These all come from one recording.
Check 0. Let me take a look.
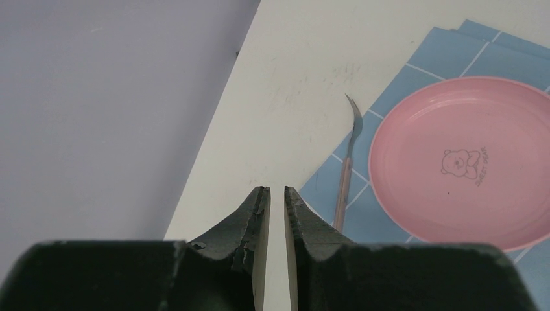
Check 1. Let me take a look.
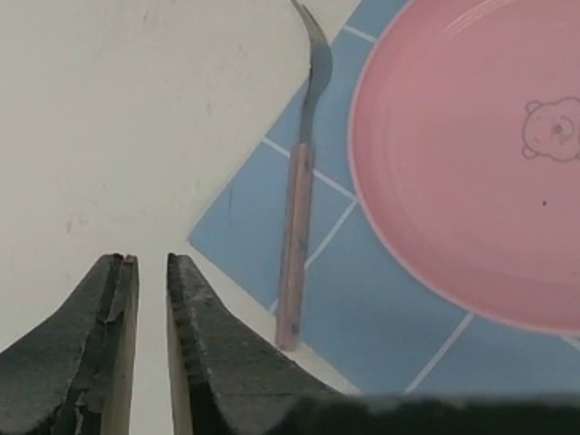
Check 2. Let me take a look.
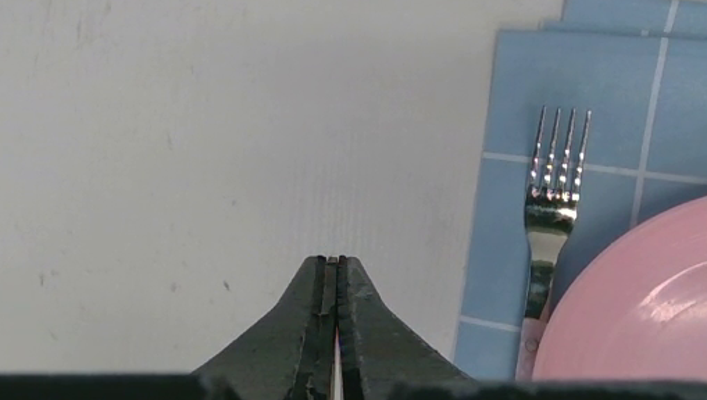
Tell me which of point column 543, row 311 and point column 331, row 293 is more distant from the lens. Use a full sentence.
Seen from the camera, of point column 543, row 311 and point column 331, row 293 the further one is point column 543, row 311.
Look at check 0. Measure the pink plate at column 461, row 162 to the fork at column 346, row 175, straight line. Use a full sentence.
The distance of the pink plate at column 461, row 162 from the fork at column 346, row 175 is about 140 mm.
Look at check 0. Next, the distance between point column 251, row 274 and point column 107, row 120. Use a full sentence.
The estimated distance from point column 107, row 120 to point column 251, row 274 is 535 mm.
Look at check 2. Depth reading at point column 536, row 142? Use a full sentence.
The camera is separated from point column 536, row 142 by 286 mm.
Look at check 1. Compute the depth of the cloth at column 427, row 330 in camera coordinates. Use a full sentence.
The range from the camera to the cloth at column 427, row 330 is 378 mm.
